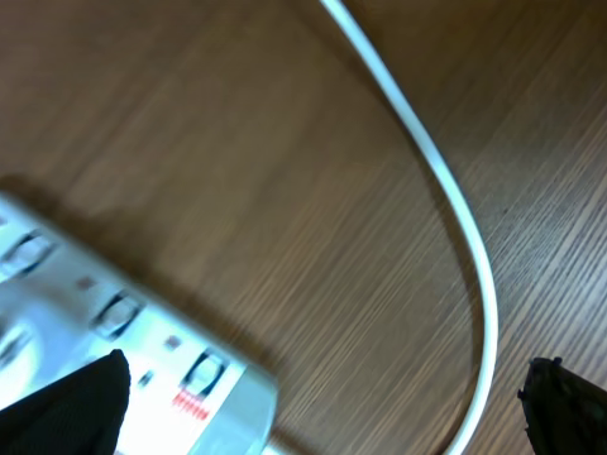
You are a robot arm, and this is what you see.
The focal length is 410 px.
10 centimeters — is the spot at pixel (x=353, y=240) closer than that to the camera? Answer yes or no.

No.

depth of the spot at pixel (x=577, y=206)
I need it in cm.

24.9 centimeters.

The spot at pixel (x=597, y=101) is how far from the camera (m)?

0.251 meters.

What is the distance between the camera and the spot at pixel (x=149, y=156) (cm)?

24.1 centimeters.

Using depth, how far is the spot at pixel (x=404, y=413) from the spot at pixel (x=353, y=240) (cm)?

10.8 centimeters.

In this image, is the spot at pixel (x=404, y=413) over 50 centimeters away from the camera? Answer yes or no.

No.

